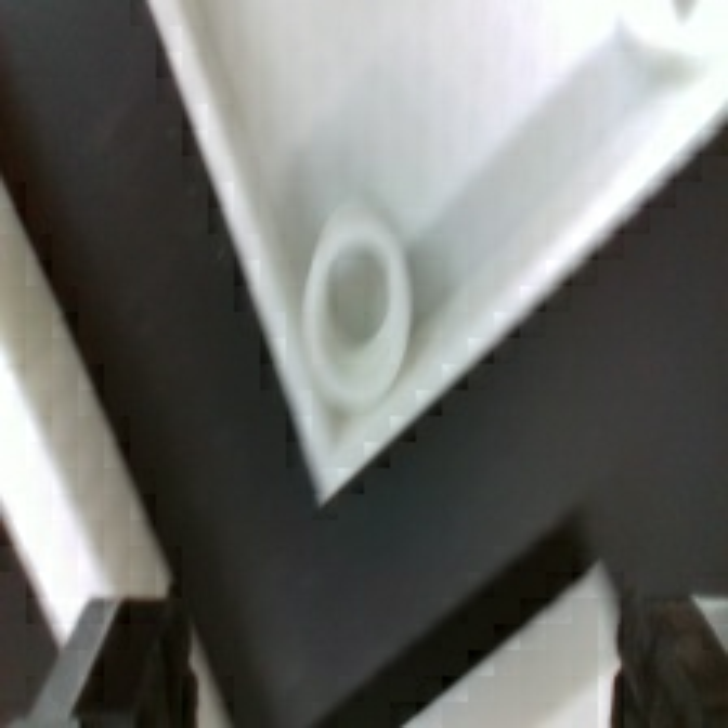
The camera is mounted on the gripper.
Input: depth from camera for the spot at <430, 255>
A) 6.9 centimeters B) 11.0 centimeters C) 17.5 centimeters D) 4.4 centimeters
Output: C)
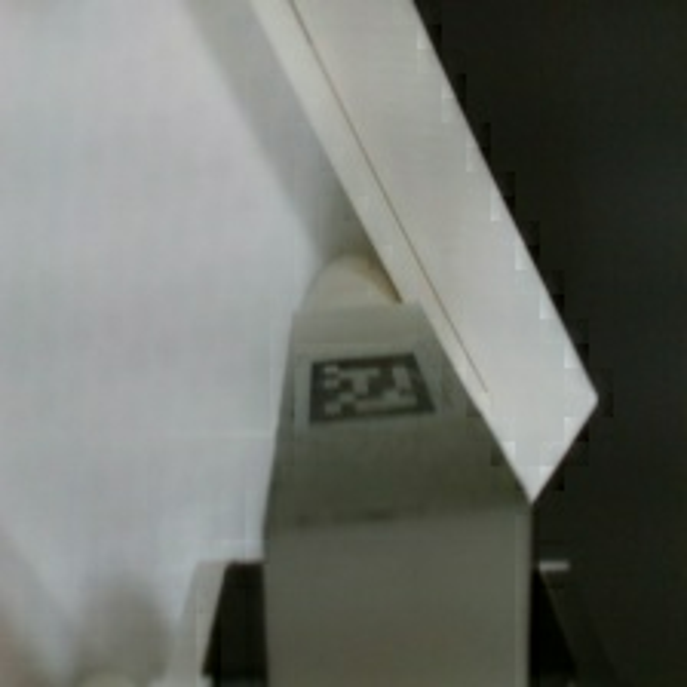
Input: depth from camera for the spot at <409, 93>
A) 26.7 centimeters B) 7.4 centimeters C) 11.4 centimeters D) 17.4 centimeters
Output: C)
